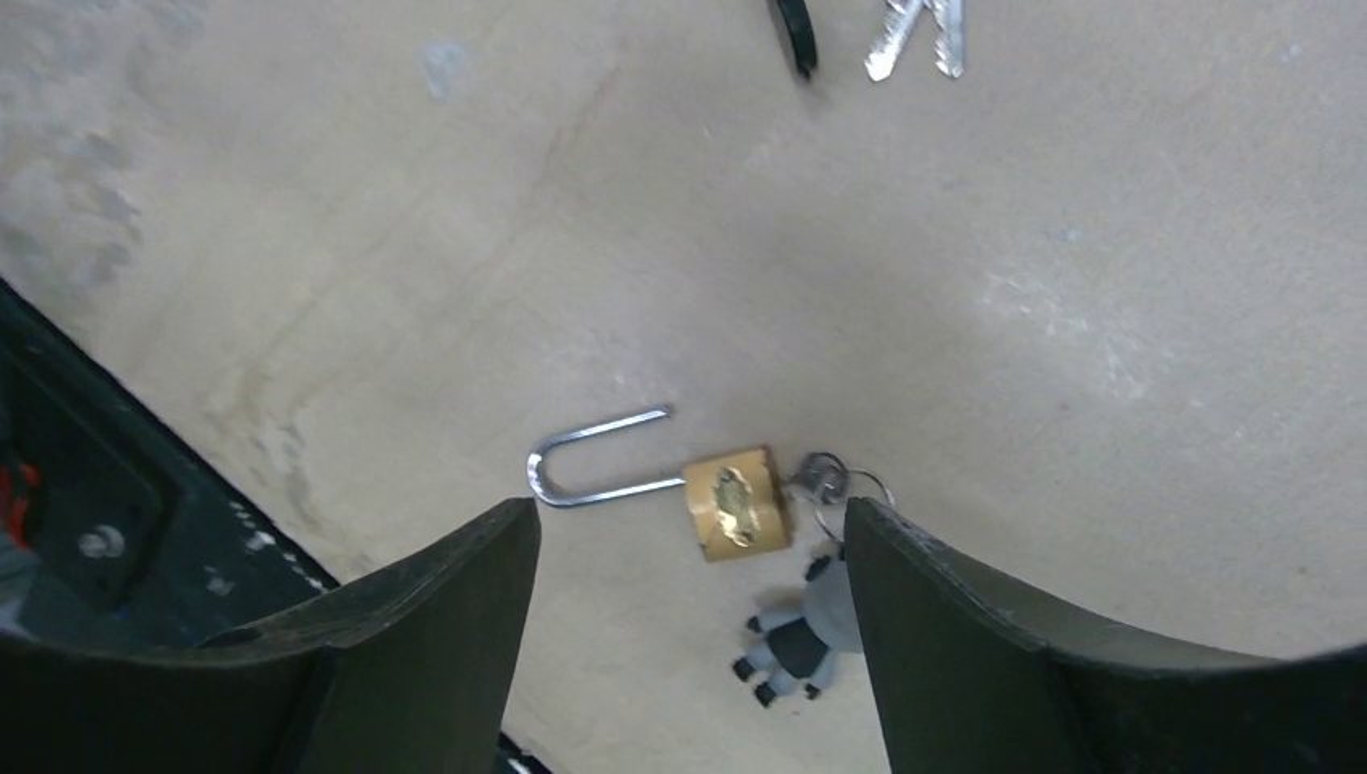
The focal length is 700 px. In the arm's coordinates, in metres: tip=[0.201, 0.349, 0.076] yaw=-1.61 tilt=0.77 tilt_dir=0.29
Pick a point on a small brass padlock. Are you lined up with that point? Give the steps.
Small brass padlock: pixel (739, 500)
Where the gripper would land if it went straight down: (747, 471)
Error right in the image ≈ -0.002 m
Error up in the image ≈ -0.009 m
Image right, in the arm's axes = (cos(yaw), sin(yaw)) = (cos(-1.61), sin(-1.61)) = (-0.039, -0.999)
Image up, in the arm's axes = (-sin(yaw), cos(yaw)) = (0.999, -0.039)
Move = error right × image right + error up × image up = -0.002 × (-0.039, -0.999) + (-0.009) × (0.999, -0.039) = (-0.009, 0.002) m
Target = tip + move = (0.201, 0.349) + (-0.009, 0.002) = (0.192, 0.351) m
Distance to move = √((-0.009)² + 0.002²) = 0.009 m
Lined up (within 0.02 m)? 0.009 < 0.02, so yes
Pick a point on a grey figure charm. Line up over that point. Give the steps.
Grey figure charm: pixel (797, 621)
Where the gripper would land if it went straight down: (747, 471)
Error right in the image ≈ 0.015 m
Error up in the image ≈ -0.043 m
Image right, in the arm's axes = (cos(yaw), sin(yaw)) = (cos(-1.61), sin(-1.61)) = (-0.039, -0.999)
Image up, in the arm's axes = (-sin(yaw), cos(yaw)) = (0.999, -0.039)
Move = error right × image right + error up × image up = 0.015 × (-0.039, -0.999) + (-0.043) × (0.999, -0.039) = (-0.044, -0.013) m
Target = tip + move = (0.201, 0.349) + (-0.044, -0.013) = (0.157, 0.336) m
Distance to move = √((-0.044)² + (-0.013)²) = 0.046 m
Already lined up (within 0.02 m)? 0.046 ≥ 0.02, so no
